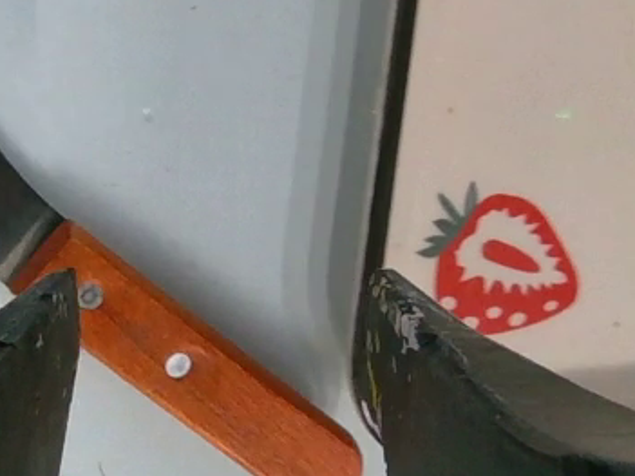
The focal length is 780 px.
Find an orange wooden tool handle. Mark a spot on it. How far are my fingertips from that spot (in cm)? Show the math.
Where the fingertips would meet: at (219, 294), depth ≈ 14.9 cm
Orange wooden tool handle: at (230, 400), depth ≈ 20.1 cm
Forward = object depth - fingertip depth = 20.1 - 14.9 = 5.2 cm
Right of the fingertips ≈ 0.2 cm
Down from the fingertips ≈ 3.4 cm
Distance = √(forward² + right² + down²) = √(5.2² + 0.2² + 3.4²) = 6.2 cm
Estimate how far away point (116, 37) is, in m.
0.188
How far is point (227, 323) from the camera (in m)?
0.216
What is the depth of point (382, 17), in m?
0.210
